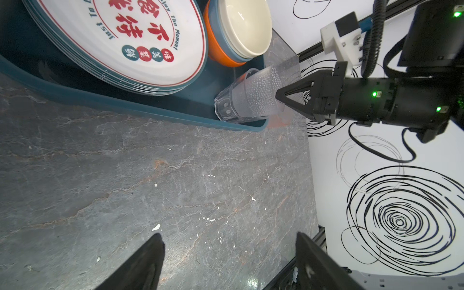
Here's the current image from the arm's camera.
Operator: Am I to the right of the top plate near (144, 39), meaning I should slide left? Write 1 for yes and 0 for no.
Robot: 1
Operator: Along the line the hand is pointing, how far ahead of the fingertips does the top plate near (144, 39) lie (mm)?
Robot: Roughly 191 millimeters.
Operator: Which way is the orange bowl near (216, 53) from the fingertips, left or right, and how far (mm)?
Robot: Close to 21 millimeters to the left.
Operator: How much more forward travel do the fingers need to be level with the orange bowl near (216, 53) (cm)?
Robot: Something like 26.6 centimeters.
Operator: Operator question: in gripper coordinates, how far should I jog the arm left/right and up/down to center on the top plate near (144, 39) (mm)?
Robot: Move the gripper 111 millimeters to the left and 111 millimeters up.
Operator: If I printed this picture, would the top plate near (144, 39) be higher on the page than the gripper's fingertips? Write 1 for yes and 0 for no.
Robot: 1.
